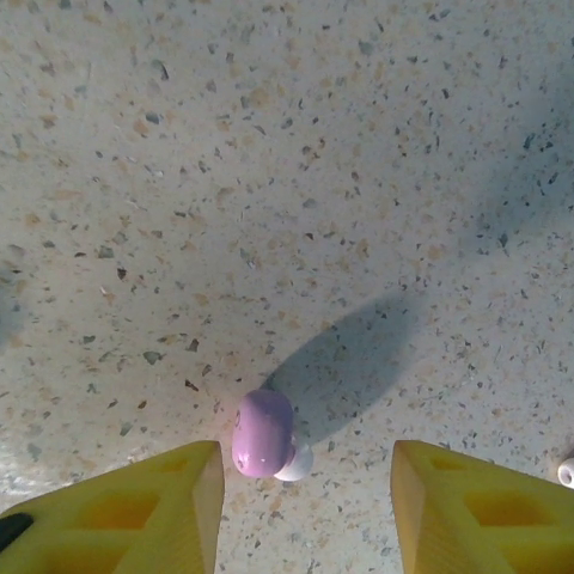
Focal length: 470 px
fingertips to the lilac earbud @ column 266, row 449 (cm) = 2
